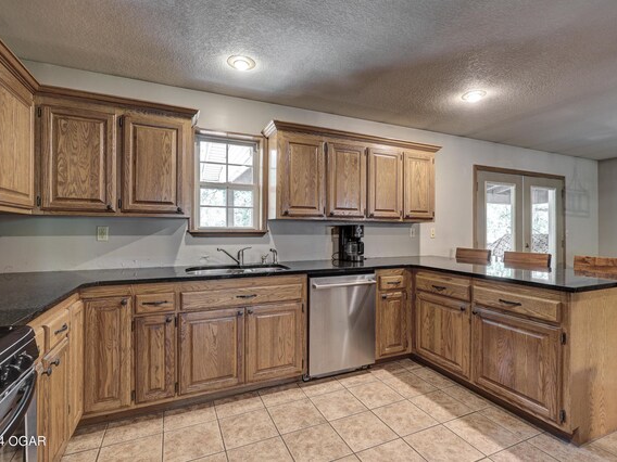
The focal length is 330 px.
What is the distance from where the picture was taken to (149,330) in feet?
7.09

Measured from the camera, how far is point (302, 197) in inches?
115

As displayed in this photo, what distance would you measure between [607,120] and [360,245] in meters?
3.16

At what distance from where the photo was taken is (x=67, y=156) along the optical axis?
2.23m

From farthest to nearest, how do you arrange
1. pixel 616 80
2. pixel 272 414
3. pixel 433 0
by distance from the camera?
pixel 616 80 → pixel 272 414 → pixel 433 0

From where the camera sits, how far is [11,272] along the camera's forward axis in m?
2.38

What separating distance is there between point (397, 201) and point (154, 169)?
227 centimetres

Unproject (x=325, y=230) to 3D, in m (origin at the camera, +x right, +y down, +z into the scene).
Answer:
(0.18, -0.01, 3.39)

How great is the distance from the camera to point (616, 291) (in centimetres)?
200

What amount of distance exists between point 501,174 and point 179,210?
4.26 metres

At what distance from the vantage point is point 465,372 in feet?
8.23

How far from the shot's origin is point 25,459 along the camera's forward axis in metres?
1.19

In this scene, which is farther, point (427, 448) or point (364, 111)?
point (364, 111)

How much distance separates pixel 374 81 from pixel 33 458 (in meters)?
3.04

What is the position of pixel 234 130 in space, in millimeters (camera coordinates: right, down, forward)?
(-690, -933, 3031)

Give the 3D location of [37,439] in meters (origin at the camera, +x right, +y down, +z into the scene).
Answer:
(-1.08, 0.83, 1.31)

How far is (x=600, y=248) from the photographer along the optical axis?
17.9 feet

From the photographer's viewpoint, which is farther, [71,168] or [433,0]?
[71,168]

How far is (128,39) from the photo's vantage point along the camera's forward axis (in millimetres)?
2163

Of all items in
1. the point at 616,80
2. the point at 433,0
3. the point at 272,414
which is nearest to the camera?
the point at 433,0

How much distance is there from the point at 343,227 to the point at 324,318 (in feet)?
3.53

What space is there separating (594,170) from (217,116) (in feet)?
20.2

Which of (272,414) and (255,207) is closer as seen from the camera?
(272,414)
